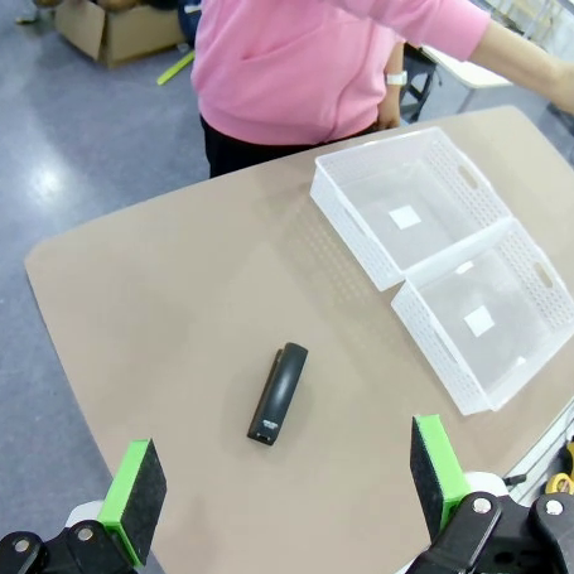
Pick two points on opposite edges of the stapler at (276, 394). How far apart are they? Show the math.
Actual span ≈ 12.0 cm
Endpoints: (259, 442), (295, 344)
Apparent span = √((295 - 259)² + (442 - 344)²) = 104 px
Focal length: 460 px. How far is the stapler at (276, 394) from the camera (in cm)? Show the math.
Depth = focal length · actual span / apparent span = 460 · 12.0 / 104 = 53.1 cm
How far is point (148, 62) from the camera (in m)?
2.128
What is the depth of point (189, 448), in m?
0.506
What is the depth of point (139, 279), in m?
0.586
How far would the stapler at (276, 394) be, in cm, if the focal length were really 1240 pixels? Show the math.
Depth = focal length · actual span / apparent span = 1240 · 12.0 / 104 = 143.1 cm
